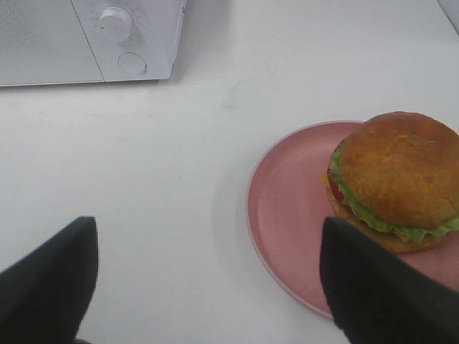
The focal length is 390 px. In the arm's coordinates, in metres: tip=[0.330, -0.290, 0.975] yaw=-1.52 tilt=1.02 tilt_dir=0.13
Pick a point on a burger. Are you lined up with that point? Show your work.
Burger: pixel (397, 177)
Going straight down, the gripper lands: below the image
Offset right in the image ≈ 0.121 m
Offset up in the image ≈ 0.100 m
Image right, in the arm's axes = (cos(yaw), sin(yaw)) = (cos(-1.52), sin(-1.52)) = (0.051, -0.999)
Image up, in the arm's axes = (-sin(yaw), cos(yaw)) = (0.999, 0.051)
Move = offset right × image right + offset up × image up = 0.121 × (0.051, -0.999) + 0.100 × (0.999, 0.051) = (0.106, -0.116) m
New position = tip + move = (0.330, -0.290) + (0.106, -0.116) = (0.436, -0.406) m
Distance to move = √(0.106² + (-0.116)²) = 0.157 m
Lined up (within 0.02 m)? 0.157 ≥ 0.02, so no
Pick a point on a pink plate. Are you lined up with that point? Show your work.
Pink plate: pixel (289, 205)
Going straight down, the gripper lands: below the image
Offset right in the image ≈ 0.056 m
Offset up in the image ≈ 0.134 m
Image right, in the arm's axes = (cos(yaw), sin(yaw)) = (cos(-1.52), sin(-1.52)) = (0.051, -0.999)
Image up, in the arm's axes = (-sin(yaw), cos(yaw)) = (0.999, 0.051)
Move = offset right × image right + offset up × image up = 0.056 × (0.051, -0.999) + 0.134 × (0.999, 0.051) = (0.137, -0.049) m
New position = tip + move = (0.330, -0.290) + (0.137, -0.049) = (0.467, -0.339) m
Distance to move = √(0.137² + (-0.049)²) = 0.145 m
Lined up (within 0.02 m)? 0.145 ≥ 0.02, so no
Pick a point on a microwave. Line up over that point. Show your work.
Microwave: pixel (39, 26)
Going straight down, the gripper lands: below the image
Offset right in the image ≈ -0.221 m
Offset up in the image ≈ 0.353 m
Image right, in the arm's axes = (cos(yaw), sin(yaw)) = (cos(-1.52), sin(-1.52)) = (0.051, -0.999)
Image up, in the arm's axes = (-sin(yaw), cos(yaw)) = (0.999, 0.051)
Move = offset right × image right + offset up × image up = -0.221 × (0.051, -0.999) + 0.353 × (0.999, 0.051) = (0.341, 0.239) m
New position = tip + move = (0.330, -0.290) + (0.341, 0.239) = (0.671, -0.051) m
Distance to move = √(0.341² + 0.239²) = 0.416 m
Lined up already (within 0.02 m)? 0.416 ≥ 0.02, so no
